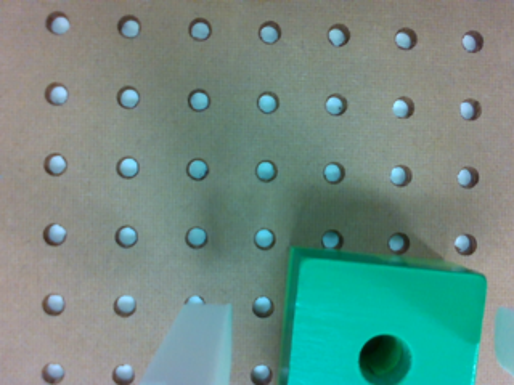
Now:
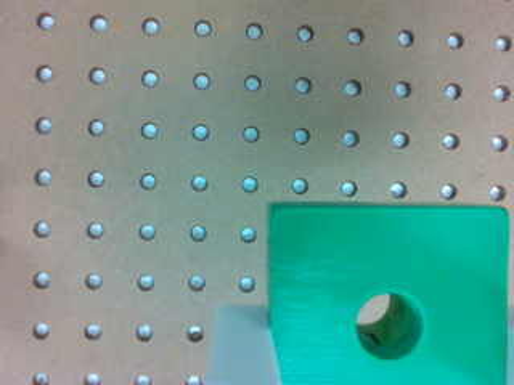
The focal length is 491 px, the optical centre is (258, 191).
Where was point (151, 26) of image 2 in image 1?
[130, 26]
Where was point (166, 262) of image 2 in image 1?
[151, 345]
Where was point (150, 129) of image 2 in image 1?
[130, 164]
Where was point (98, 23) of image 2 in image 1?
[58, 23]
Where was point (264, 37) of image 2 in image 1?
[282, 41]
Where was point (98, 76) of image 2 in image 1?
[58, 95]
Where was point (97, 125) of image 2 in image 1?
[56, 161]
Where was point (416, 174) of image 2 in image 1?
[488, 222]
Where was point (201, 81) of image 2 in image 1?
[198, 100]
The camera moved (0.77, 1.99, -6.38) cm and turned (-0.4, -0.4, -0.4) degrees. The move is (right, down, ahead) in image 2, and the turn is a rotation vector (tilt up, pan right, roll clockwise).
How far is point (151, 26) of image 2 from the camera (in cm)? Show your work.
Match in image 1: (130, 26)
Lens distortion: small
Corrected for the turn = (130, 26) rotated by (0.4, 0.4, 0.4) degrees = (135, 22)
Shift in x = 135 - 151 = -16 px
Pixels from centre = 135 - 258 = -123 px
Depth = (focal length * move right - pixels from centre * move ahead) / shift = (491 * 0.77 - (-123) * (-6.38)) / (-16) = (378.07 - 784.74) / (-16) = -406.67 / (-16) = 25.4 cm
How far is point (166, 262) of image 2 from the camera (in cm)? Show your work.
Match in image 1: (151, 345)
Lens distortion: small
Corrected for the turn = (151, 345) rotated by (0.4, 0.4, 0.4) degrees = (154, 340)
Shift in y = 340 - 262 = 78 px
Pixels from centre = 340 - 191 = 149 px
Depth = (focal length * move down - pixels from centre * move ahead) / shift = (491 * 1.99 - 149 * (-6.38)) / 78 = (977.09 - (-950.62)) / 78 = 1927.71 / 78 = 24.7 cm
